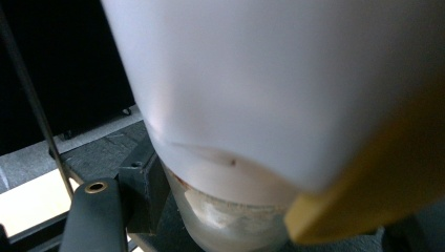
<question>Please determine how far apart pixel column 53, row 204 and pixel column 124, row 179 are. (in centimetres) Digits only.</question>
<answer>39.3</answer>
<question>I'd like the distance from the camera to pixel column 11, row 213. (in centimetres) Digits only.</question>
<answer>34.8</answer>
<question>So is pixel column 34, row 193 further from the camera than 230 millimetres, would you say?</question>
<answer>Yes.</answer>
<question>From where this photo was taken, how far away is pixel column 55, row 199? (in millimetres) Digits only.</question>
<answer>374</answer>
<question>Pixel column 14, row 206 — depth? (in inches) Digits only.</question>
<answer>14.1</answer>
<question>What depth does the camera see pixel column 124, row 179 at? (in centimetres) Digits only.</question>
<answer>7.6</answer>
